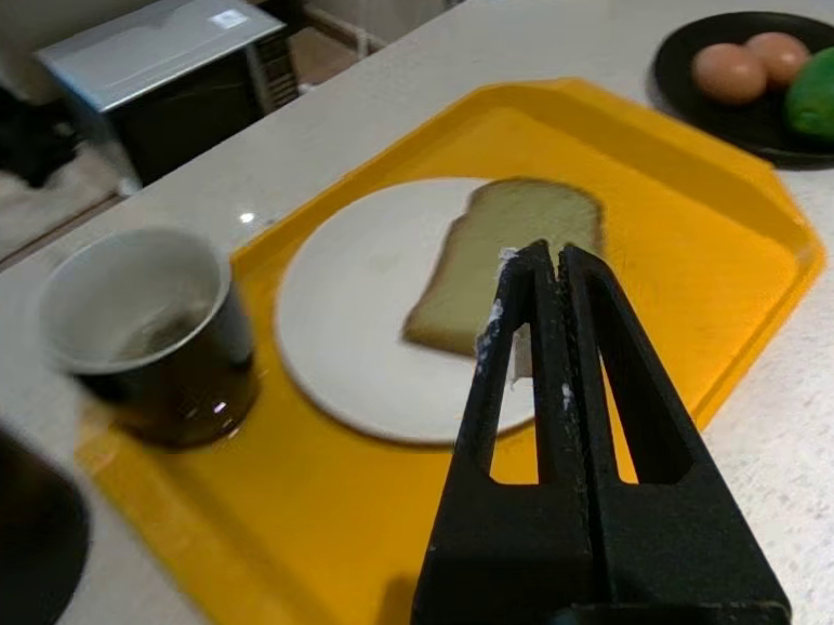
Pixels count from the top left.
**In terms of the image's left and right, which way does the yellow tray at pixel (x=279, y=515) go to reach the mug?**
left

**Which way, left or right, should the white plate at pixel (x=389, y=385) be dragged across the image to reach the mug?**
left

**If the robot picked up the mug, would it need to carry it left or right to reach the bread?**
right

